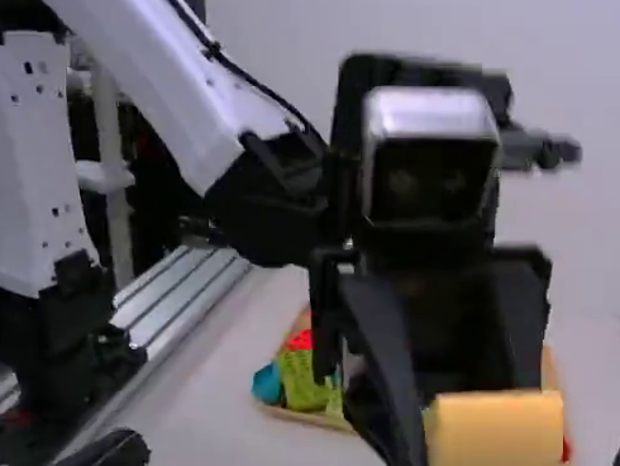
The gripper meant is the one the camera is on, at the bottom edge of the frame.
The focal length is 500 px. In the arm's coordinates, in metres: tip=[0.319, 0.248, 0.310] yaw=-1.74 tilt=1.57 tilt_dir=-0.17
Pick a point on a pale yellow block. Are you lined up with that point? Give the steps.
Pale yellow block: at (495, 436)
Going straight down, the gripper lands: below the picture
Error right in the picture: about 0.028 m
Error up in the picture: about 0.021 m
Picture right, in the arm's axes = (cos(yaw), sin(yaw)) = (cos(-1.74), sin(-1.74)) = (-0.168, -0.986)
Picture up, in the arm's axes = (-sin(yaw), cos(yaw)) = (0.986, -0.168)
Move = error right * picture right + error up * picture up = 0.028 * (-0.168, -0.986) + 0.021 * (0.986, -0.168) = (0.016, -0.031) m
Target = tip + move = (0.319, 0.248) + (0.016, -0.031) = (0.335, 0.217) m
Length of the move = sqrt(0.016^2 + (-0.031)^2) = 0.035 m
Lined up (within 0.02 m)? 0.035 >= 0.02, so no
